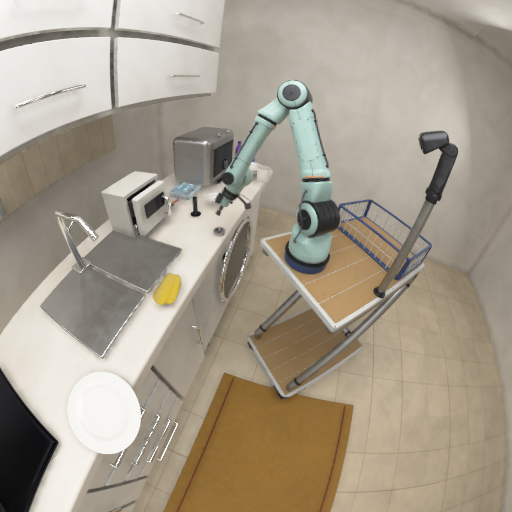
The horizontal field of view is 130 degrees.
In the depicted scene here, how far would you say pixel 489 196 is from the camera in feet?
5.547

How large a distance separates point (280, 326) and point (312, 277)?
34.81 inches

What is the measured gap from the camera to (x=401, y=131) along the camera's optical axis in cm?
178.9

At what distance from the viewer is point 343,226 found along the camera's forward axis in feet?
3.416

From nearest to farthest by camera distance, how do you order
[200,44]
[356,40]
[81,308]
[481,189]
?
[81,308] < [200,44] < [356,40] < [481,189]

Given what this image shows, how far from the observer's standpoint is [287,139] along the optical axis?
229.0 centimetres

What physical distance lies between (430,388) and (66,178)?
3.789 m

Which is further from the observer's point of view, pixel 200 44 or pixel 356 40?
pixel 356 40

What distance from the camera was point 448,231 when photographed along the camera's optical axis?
223.9 cm

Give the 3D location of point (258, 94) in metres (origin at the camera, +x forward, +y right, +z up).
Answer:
(2.025, 0.027, 1.769)

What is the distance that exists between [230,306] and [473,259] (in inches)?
140.60

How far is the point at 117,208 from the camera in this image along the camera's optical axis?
84.3 centimetres

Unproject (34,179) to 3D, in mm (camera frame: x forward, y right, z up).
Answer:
(1119, -1810, 625)

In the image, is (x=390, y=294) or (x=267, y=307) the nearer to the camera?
(x=390, y=294)

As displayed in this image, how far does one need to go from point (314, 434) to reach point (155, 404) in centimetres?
100.5

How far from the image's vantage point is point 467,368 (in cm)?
135.8

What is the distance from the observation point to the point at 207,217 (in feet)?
3.673

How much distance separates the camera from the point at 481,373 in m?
1.282

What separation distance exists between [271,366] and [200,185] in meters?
1.236

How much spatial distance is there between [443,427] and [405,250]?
1.834m

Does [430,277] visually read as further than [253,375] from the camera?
Yes

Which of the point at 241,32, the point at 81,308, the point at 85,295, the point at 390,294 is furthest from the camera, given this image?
the point at 241,32

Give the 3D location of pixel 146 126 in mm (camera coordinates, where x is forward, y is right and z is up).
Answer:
(2310, -1401, 1657)
